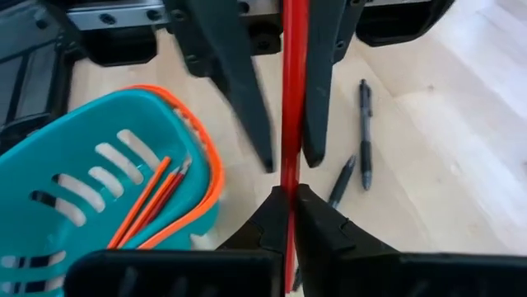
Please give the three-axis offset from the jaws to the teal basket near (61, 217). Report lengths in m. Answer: It needs 0.242 m left, 0.117 m down and 0.157 m forward.
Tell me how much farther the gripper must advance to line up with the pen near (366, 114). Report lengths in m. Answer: Estimated 0.199 m.
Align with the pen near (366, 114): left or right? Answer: Right for the pen near (366, 114).
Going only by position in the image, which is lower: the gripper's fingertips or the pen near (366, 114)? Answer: In the image, the gripper's fingertips appear lower than the pen near (366, 114).
